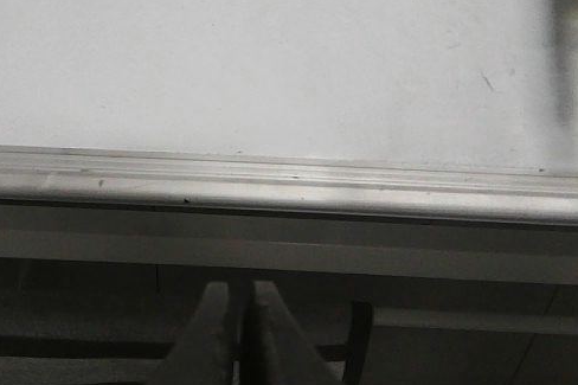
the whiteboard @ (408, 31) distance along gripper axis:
5.2 inches.
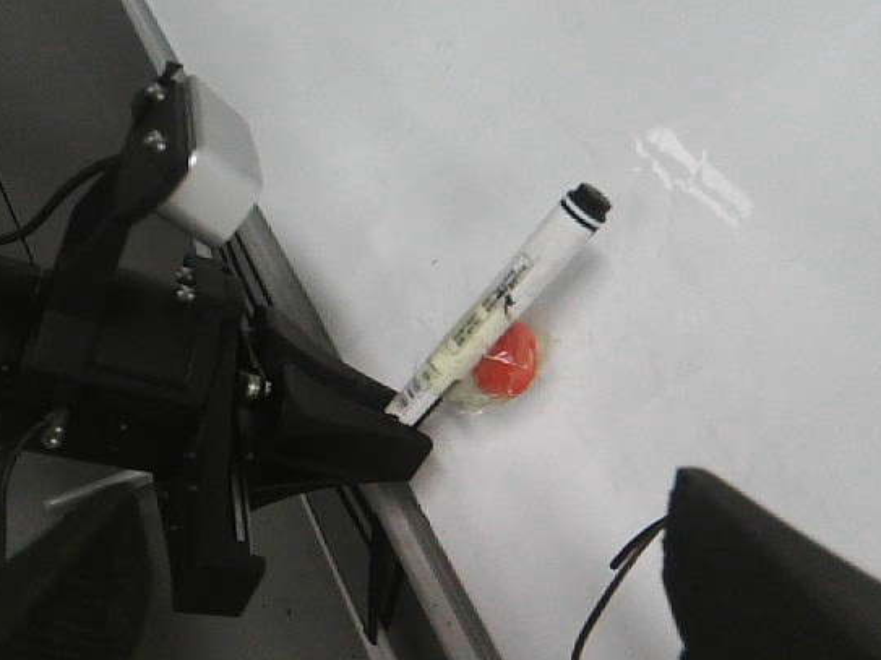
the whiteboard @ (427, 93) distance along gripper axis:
10.4 inches.
